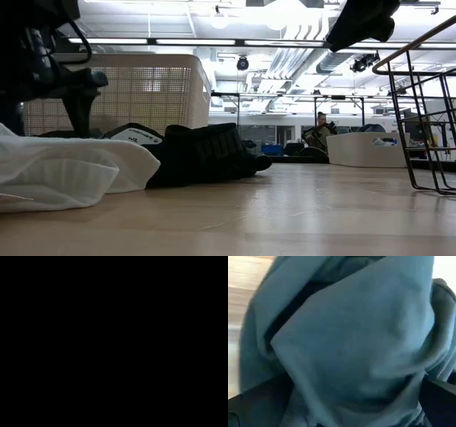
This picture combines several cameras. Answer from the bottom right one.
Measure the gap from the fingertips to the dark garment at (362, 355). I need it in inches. That's about 1.1in.
